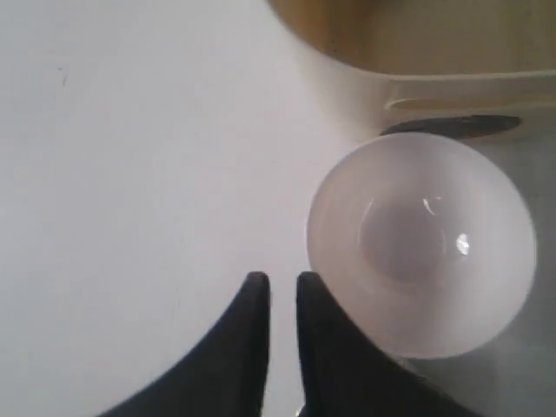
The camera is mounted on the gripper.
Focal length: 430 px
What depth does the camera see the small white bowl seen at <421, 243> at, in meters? The small white bowl seen at <421, 243> is at a depth of 0.271 m.
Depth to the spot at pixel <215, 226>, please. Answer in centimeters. The distance from the camera to the spot at pixel <215, 226> is 29.3 cm.
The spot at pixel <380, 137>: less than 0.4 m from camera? Yes.
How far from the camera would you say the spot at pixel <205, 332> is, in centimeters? The spot at pixel <205, 332> sits 28.0 cm from the camera.
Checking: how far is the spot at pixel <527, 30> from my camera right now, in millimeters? The range from the camera to the spot at pixel <527, 30> is 277 mm.
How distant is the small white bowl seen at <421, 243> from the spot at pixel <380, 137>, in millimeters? A straight line from the spot at pixel <380, 137> to the small white bowl seen at <421, 243> would be 72 mm long.
